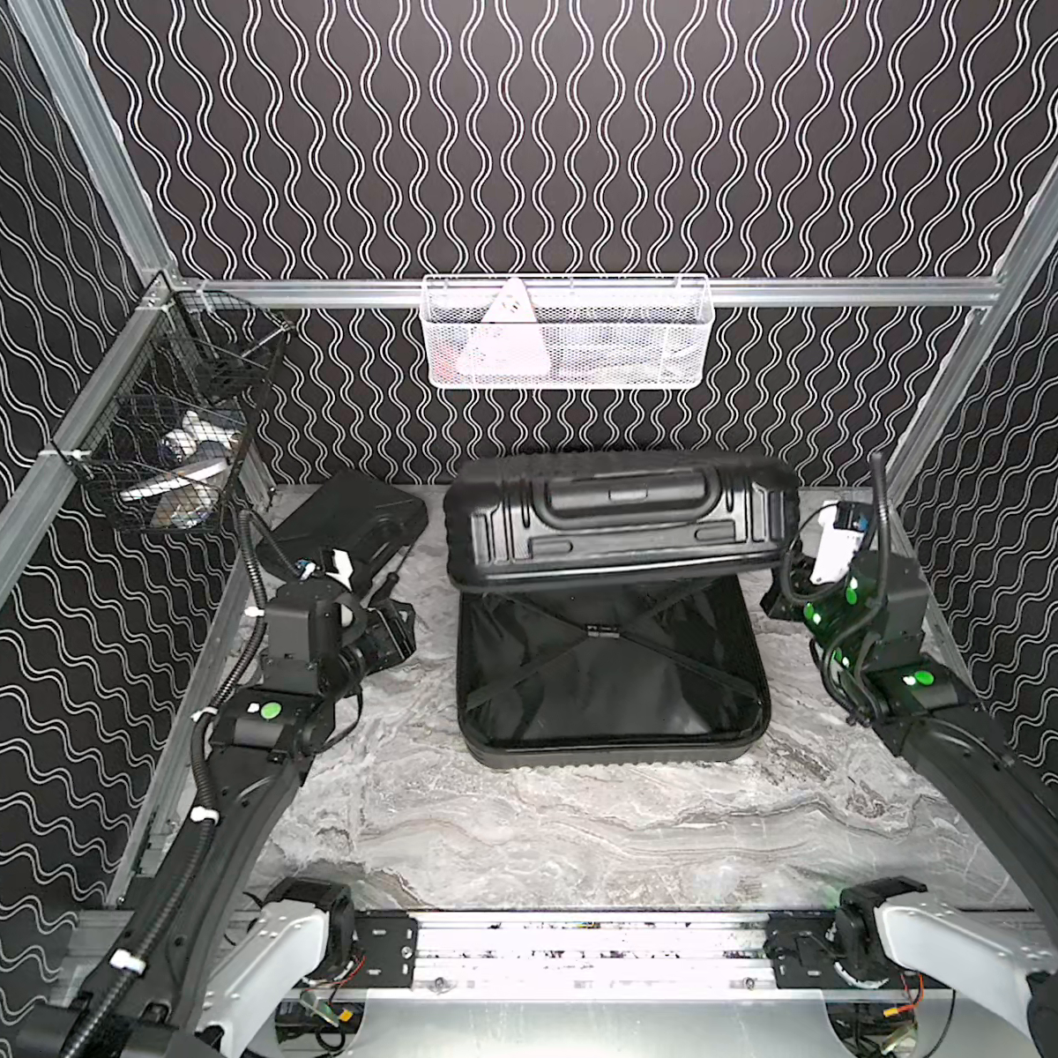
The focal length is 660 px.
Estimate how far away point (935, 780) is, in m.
0.537
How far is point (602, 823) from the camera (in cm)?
85.4
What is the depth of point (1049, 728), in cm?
87.0
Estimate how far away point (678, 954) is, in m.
0.769
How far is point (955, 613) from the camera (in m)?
1.081
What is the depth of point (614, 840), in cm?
84.1
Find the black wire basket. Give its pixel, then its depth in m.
(160, 442), 0.854 m
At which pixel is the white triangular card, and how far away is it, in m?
(505, 340), 0.904 m
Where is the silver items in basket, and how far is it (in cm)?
(193, 458), 86.8 cm
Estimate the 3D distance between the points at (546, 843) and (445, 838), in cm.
12.9
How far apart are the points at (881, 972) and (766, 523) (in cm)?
48.7
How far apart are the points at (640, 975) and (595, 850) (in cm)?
14.2
